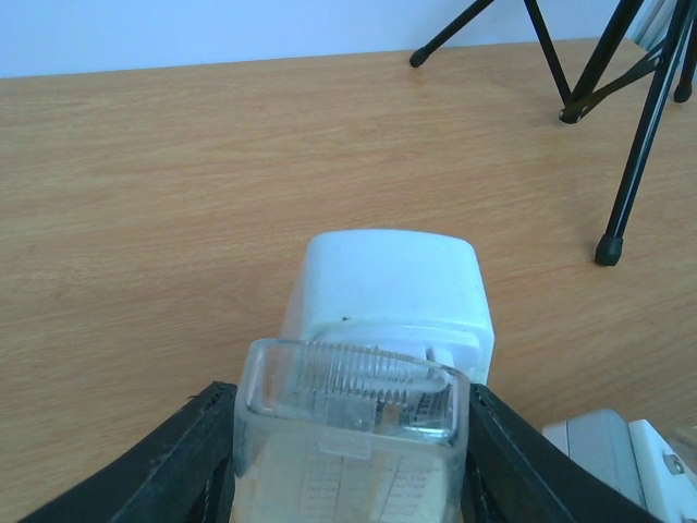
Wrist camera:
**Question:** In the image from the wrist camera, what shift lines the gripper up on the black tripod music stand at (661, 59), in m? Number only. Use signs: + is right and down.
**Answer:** (0.235, -0.068)

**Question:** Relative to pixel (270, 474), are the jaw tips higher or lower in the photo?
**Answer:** higher

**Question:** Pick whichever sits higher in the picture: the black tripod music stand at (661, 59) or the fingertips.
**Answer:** the black tripod music stand at (661, 59)

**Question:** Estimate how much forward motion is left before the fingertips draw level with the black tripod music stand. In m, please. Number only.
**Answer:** 0.288

